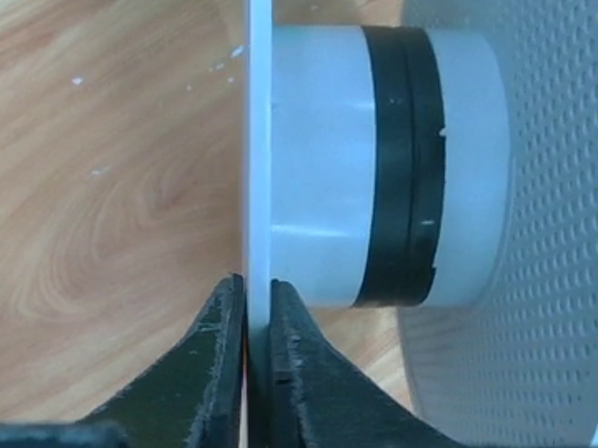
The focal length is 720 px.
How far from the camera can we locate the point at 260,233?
0.12 meters

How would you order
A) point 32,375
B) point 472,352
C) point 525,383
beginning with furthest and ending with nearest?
point 32,375, point 472,352, point 525,383

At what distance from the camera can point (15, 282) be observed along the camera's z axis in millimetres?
296

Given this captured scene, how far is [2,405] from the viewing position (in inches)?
11.61

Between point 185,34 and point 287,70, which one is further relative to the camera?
point 185,34

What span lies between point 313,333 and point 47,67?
0.23m

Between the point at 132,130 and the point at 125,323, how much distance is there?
3.23 inches

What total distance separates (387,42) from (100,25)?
169 mm

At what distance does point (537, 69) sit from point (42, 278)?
0.722ft

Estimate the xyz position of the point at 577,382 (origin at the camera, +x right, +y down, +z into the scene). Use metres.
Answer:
(0.052, 0.030, 0.139)

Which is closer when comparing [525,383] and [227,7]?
[525,383]

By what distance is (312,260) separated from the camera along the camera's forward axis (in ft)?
0.58

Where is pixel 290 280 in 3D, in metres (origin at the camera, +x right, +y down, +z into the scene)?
(-0.002, 0.014, 0.182)

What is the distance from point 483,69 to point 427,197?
0.03 meters

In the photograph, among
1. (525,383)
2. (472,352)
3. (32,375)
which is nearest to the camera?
(525,383)

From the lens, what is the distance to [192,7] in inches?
12.13

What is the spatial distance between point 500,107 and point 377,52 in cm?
3.2

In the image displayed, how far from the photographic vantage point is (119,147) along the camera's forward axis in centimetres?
30.3

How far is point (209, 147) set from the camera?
0.31 meters

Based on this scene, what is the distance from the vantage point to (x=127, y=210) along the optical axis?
11.92 inches

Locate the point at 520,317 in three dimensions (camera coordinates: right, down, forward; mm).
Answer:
(49, 21, 163)

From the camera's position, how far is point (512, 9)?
166mm

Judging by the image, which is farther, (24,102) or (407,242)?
(24,102)
